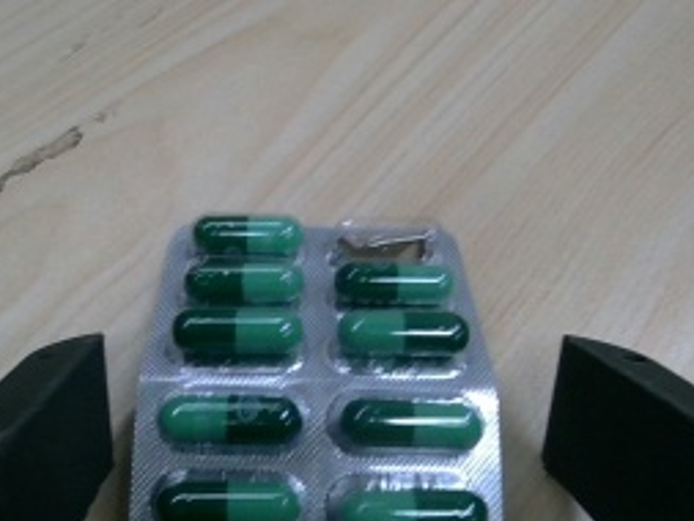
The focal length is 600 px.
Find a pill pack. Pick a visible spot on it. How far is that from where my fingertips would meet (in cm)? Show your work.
Where the fingertips would meet: at (331, 363), depth: about 11.2 cm
Pill pack: at (314, 500), depth: about 8.9 cm
Forward = object depth - fingertip depth = 8.9 - 11.2 = -2.3 cm
Right of the fingertips: about -0.5 cm
Down from the fingertips: about 1.9 cm
Total distance = sqrt(forward^2 + right^2 + down^2) = sqrt((-2.3)^2 + (-0.5)^2 + 1.9^2) = 3.0 cm
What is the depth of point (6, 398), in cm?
6.9
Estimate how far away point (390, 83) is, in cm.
14.0
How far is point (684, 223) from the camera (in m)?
0.123
